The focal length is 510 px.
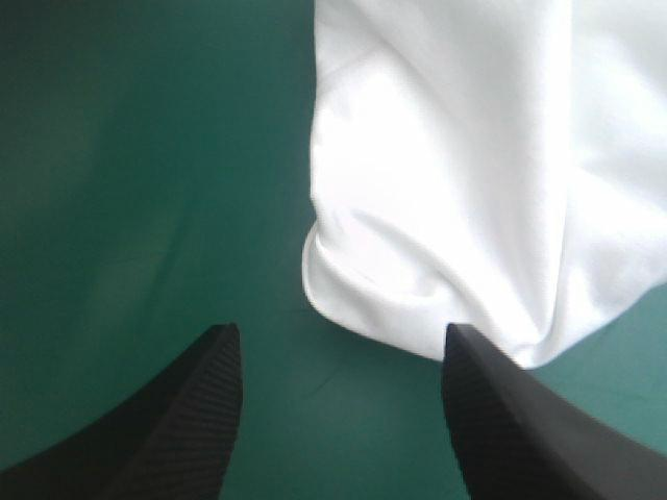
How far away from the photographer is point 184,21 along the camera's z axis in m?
0.226

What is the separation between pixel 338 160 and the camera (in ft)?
0.662

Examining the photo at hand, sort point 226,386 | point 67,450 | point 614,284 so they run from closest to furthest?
point 67,450, point 226,386, point 614,284

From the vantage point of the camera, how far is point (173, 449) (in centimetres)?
7.8

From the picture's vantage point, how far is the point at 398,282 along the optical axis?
19.4 centimetres

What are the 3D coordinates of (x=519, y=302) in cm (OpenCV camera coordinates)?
(6.7, 2.8, 18.7)

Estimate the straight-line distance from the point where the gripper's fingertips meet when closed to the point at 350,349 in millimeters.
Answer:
80

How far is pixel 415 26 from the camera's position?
198 millimetres

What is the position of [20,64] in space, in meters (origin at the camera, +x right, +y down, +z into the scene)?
(-0.143, -0.074, 0.237)

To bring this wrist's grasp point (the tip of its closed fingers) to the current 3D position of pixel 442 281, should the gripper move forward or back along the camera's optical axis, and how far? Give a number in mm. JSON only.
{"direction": "forward", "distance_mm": 69}

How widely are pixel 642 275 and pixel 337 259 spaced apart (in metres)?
0.109

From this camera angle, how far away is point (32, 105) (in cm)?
23.4

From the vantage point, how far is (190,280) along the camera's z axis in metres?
0.215

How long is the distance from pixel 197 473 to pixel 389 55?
16.5cm

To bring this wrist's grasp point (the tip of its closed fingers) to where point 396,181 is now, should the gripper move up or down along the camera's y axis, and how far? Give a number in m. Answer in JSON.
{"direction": "up", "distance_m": 0.049}

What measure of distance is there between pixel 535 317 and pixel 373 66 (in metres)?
0.113

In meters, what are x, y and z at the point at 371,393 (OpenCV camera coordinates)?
(0.015, 0.065, 0.198)

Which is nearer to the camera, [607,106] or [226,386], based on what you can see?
[226,386]

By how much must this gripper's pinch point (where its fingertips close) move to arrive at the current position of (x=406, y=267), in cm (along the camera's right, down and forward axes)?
(2.6, -1.6, 7.2)

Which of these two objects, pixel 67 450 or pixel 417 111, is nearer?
pixel 67 450

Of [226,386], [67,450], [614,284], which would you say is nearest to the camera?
[67,450]

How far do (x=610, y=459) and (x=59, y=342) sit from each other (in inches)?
8.61

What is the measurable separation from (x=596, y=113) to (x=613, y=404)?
104 millimetres

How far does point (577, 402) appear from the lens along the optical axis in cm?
18.6

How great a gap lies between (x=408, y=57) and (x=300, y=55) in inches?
1.78

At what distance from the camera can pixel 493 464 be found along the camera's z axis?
0.089m

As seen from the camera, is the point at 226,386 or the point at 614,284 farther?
the point at 614,284
